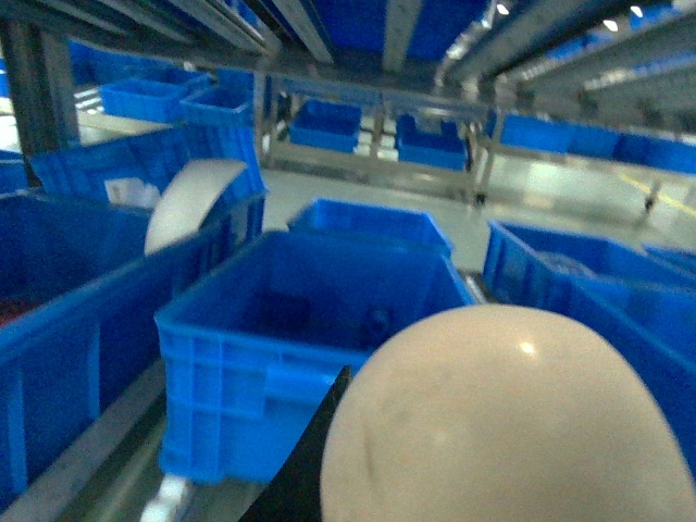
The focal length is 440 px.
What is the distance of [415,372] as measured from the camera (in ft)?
0.27

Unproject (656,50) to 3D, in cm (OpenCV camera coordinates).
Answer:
(37.5, -27.9, 55.1)

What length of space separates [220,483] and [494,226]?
897 mm

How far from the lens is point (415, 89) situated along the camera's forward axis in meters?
0.94

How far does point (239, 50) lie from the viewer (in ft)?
3.01

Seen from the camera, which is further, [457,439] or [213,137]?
[213,137]

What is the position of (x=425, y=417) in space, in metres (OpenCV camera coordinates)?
(0.012, 0.025, 0.076)

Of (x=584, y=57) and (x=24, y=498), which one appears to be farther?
(x=584, y=57)

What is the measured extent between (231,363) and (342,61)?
760mm

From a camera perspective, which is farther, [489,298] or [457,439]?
[489,298]

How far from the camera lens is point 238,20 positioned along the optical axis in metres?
0.70

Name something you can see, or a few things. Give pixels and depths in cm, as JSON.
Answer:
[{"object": "beige tray", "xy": [511, 425], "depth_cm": 7.2}]

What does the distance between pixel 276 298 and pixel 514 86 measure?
683 millimetres

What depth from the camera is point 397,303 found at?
0.81m

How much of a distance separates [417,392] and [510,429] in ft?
0.06

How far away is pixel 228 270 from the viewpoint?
56.1cm

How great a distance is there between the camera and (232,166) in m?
0.78

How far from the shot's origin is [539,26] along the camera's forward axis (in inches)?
21.02
